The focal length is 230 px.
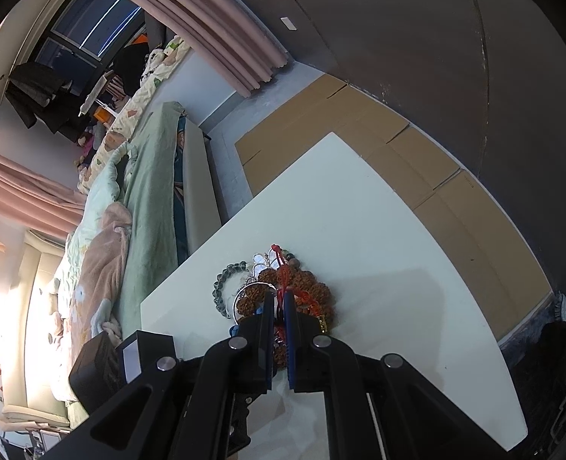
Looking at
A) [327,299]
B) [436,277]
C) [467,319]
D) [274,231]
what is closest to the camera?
[467,319]

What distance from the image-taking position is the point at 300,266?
0.714 ft

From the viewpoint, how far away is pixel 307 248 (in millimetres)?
221

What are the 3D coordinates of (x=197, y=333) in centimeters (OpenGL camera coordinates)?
(-10.9, -13.2, -26.3)

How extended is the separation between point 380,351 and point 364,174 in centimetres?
15.7

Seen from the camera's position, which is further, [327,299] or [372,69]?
[372,69]

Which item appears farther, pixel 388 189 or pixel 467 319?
pixel 388 189

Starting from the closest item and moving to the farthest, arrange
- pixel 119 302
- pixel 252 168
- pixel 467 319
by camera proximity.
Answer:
pixel 467 319
pixel 119 302
pixel 252 168

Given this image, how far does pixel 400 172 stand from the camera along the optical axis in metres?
0.652

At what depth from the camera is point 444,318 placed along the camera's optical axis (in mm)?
127

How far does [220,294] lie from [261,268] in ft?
0.246

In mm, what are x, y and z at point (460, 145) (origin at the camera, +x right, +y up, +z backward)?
(507, 245, -487)

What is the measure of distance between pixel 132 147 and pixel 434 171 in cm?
127.7

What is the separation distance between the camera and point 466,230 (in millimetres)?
477

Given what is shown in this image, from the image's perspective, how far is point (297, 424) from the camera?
153 mm

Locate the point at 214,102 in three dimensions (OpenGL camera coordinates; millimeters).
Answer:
(-492, 931, -1461)

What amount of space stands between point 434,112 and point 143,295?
0.885 meters

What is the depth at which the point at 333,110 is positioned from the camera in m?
0.935

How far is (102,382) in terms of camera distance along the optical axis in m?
0.082

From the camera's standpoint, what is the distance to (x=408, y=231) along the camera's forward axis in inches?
6.59

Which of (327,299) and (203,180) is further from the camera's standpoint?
(203,180)

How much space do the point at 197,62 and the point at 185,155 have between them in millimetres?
795

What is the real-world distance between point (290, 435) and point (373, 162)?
2.516 feet
